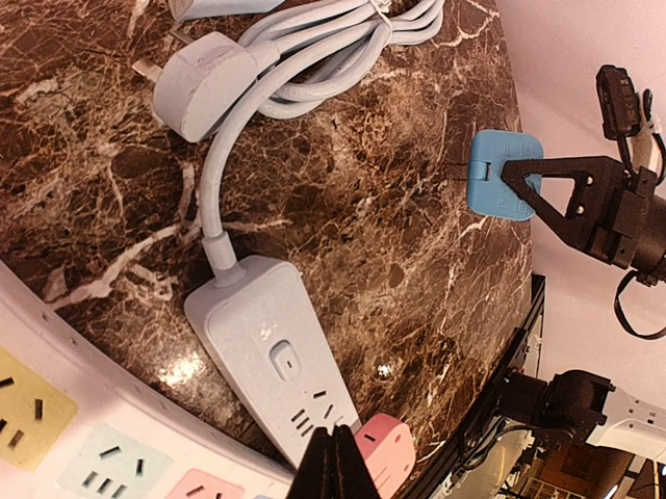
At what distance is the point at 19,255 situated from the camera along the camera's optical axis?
0.295 feet

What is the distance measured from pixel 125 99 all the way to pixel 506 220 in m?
0.37

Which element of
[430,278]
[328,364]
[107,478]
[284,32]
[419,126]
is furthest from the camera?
[430,278]

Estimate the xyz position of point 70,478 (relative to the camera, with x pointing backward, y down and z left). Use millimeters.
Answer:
(-80, 75, 84)

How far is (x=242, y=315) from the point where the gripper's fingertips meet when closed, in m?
0.05

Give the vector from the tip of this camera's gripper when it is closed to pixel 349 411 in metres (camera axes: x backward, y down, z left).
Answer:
(-0.079, 0.029, -0.010)

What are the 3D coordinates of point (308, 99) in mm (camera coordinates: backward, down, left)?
(-132, -60, 6)

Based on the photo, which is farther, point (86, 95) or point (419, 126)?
point (419, 126)

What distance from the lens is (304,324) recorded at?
5.61 inches

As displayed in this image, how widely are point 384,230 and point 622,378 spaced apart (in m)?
0.67

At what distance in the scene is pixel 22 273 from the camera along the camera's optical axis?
3.59 inches

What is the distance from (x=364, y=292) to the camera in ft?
0.68

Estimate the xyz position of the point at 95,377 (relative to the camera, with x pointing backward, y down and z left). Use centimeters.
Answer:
(-8.7, 3.8, 6.8)

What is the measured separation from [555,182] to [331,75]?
41.9cm

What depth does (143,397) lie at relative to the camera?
103 millimetres

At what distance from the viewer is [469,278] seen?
0.999 ft

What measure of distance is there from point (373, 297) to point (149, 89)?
0.539 ft

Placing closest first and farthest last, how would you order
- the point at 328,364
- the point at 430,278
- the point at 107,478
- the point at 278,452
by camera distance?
the point at 107,478 < the point at 328,364 < the point at 278,452 < the point at 430,278

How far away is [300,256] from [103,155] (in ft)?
0.33

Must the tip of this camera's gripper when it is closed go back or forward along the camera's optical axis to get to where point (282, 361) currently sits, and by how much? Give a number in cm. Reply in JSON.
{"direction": "forward", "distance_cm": 4.2}

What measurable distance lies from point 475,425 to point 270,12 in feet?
1.46

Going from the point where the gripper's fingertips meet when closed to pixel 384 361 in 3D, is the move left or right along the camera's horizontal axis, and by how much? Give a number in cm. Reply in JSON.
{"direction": "right", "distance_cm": 3.9}

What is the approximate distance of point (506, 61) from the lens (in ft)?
1.07

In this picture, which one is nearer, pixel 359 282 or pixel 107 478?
pixel 107 478

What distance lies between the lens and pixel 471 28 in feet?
0.88

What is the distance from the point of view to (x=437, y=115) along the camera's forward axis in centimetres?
23.8

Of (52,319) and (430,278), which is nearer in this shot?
(52,319)
